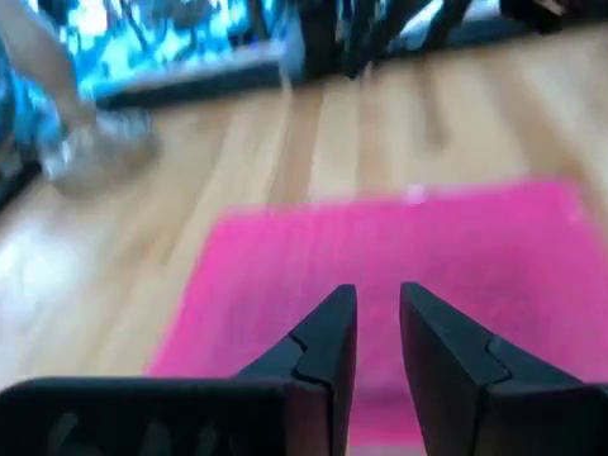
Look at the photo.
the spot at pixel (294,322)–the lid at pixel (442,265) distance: 10.1 cm
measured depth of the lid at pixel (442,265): 25.6 cm
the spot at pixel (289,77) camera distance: 55.2 cm
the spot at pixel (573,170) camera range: 28.8 cm
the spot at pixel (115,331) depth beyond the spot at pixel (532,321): 8.8 cm
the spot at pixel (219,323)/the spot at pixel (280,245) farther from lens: the spot at pixel (280,245)
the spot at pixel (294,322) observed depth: 25.5 cm
